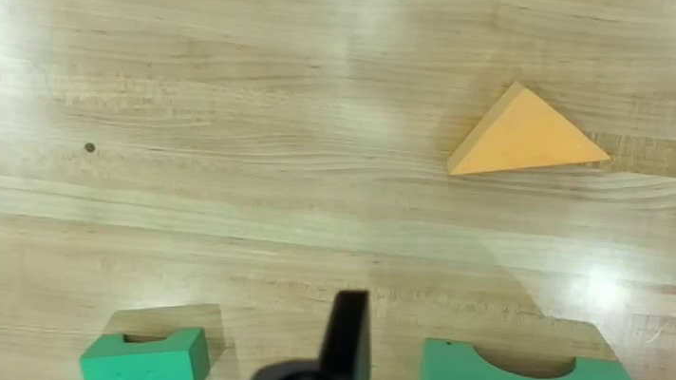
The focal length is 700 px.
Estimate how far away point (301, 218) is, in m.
0.49
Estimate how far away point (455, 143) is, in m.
0.48
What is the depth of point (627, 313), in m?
0.52
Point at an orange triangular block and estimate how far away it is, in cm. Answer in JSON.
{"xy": [523, 138], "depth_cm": 43.8}
